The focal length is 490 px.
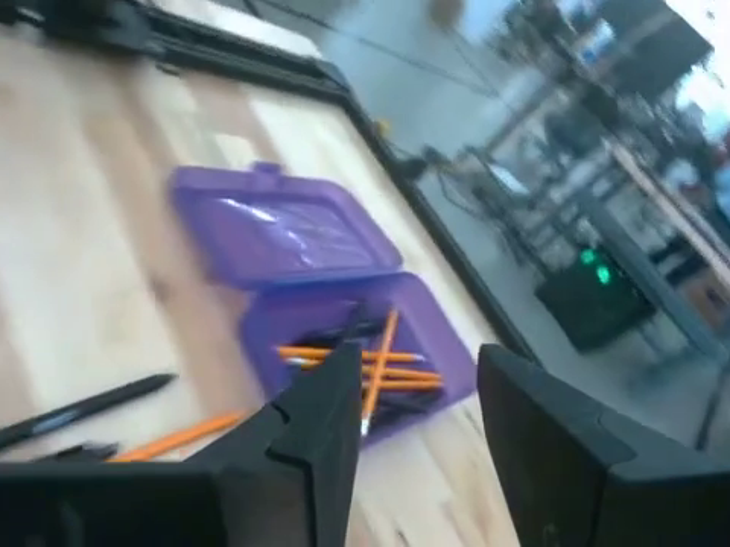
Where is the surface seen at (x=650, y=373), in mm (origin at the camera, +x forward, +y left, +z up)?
(3132, -1848, -646)

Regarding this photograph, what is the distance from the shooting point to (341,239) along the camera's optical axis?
1.745 ft

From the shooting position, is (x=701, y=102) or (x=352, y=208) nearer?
(x=352, y=208)

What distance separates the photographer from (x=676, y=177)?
120.79 inches

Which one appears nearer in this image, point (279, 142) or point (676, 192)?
point (279, 142)

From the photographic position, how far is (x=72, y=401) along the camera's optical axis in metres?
0.282

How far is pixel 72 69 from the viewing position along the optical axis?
17.66 inches

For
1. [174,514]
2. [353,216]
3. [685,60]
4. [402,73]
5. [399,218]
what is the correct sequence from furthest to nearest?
1. [402,73]
2. [685,60]
3. [399,218]
4. [353,216]
5. [174,514]

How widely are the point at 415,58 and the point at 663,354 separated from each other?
317.3 cm

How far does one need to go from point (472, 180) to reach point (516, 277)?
80.6cm

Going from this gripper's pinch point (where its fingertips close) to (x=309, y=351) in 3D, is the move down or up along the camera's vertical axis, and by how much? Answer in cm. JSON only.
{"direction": "down", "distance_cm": 4.4}

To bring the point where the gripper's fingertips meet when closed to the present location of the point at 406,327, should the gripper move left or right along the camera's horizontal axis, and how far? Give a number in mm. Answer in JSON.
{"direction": "right", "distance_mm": 30}

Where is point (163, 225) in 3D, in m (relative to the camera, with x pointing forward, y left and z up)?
(0.402, 0.162, 0.038)

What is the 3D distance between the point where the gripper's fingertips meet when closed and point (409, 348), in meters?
0.388

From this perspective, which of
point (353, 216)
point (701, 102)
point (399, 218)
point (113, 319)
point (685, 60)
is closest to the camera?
point (113, 319)

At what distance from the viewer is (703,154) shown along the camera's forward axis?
3.015m

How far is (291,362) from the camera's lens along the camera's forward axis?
0.387 meters

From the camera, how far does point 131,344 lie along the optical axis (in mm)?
325

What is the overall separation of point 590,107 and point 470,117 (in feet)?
4.636

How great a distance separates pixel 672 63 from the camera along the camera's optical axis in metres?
2.721

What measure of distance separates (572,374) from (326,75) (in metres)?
2.327

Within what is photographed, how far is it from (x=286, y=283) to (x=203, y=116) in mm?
247

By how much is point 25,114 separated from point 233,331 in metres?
0.233

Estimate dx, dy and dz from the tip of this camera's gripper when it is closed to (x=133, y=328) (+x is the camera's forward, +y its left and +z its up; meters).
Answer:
(0.223, 0.168, -0.018)

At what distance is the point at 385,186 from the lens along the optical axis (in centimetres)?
68.7

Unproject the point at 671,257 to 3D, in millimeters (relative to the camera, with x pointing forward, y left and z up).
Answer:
(2942, -1865, 97)

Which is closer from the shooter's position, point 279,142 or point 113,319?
point 113,319
